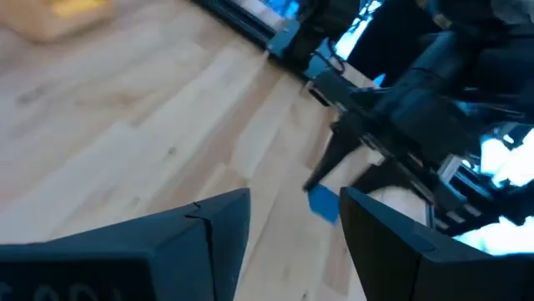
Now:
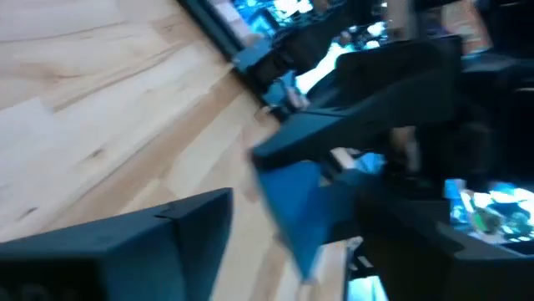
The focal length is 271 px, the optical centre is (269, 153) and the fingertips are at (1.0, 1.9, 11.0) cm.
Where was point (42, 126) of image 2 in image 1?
[129, 139]
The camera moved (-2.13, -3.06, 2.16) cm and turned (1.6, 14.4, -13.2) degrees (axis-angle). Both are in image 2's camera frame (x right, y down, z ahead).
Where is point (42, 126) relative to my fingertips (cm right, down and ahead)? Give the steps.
Same point in image 1: (129, 139)
Lens distortion: small
With the camera's turn undone = (129, 139) rotated by (-1.6, -14.4, 13.2) degrees = (37, 98)
Disparity in y = 98 - 126 = -28 px
Pixels from centre = 98 - 153 = -55 px
Depth = (focal length * move down - pixels from centre * move ahead) / disparity = (271 * (-3.06) - (-55) * 2.16) / (-28) = (-829.26 - (-118.8)) / (-28) = -710.46 / (-28) = 25.4 cm
Right of the camera ~ -21.5 cm
Down from the camera ~ -2.5 cm
Offset = (right, down, depth) - fingertips = (-21.5, -2.5, 25.4) - (1.0, 1.9, 11.0) = (-22.5, -4.4, 14.4) cm
Between the fingers? no
